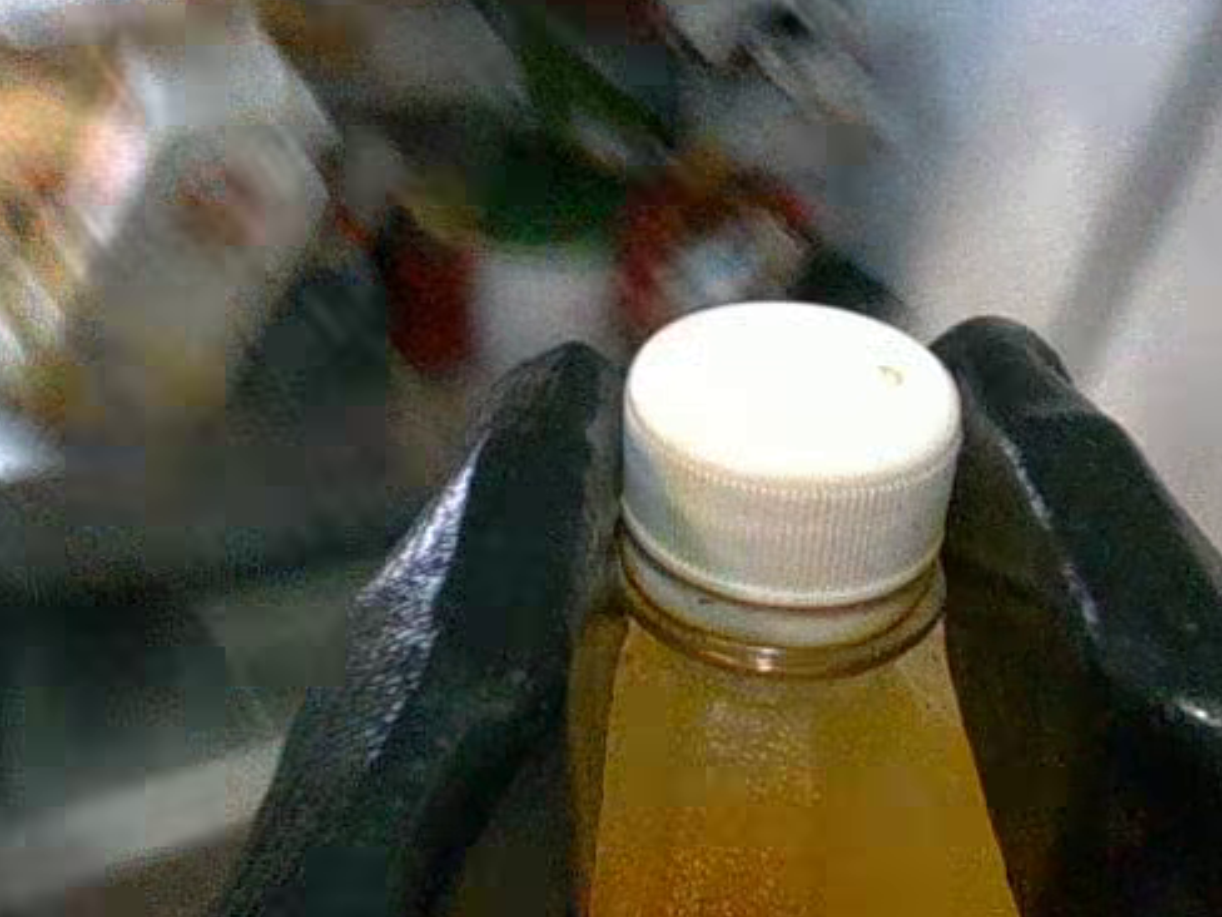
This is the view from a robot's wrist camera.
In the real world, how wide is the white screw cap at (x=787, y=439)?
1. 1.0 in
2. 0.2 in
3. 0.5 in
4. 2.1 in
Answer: 1.
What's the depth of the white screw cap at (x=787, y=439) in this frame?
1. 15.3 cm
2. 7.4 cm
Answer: 2.
